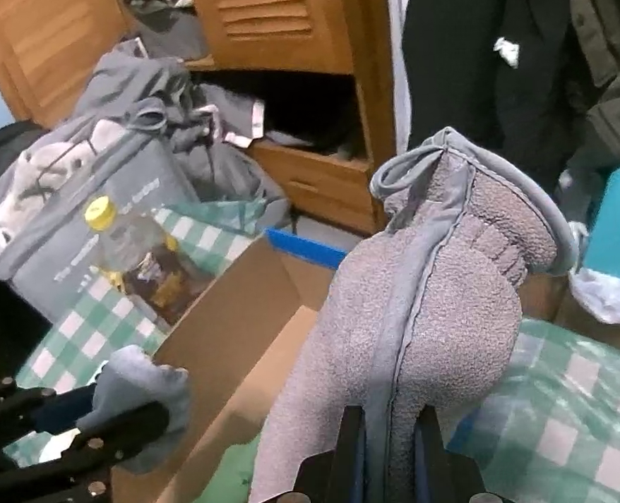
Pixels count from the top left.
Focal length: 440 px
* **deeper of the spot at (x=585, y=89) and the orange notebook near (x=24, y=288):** Not in the image.
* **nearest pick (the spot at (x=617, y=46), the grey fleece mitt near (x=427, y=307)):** grey fleece mitt near (x=427, y=307)
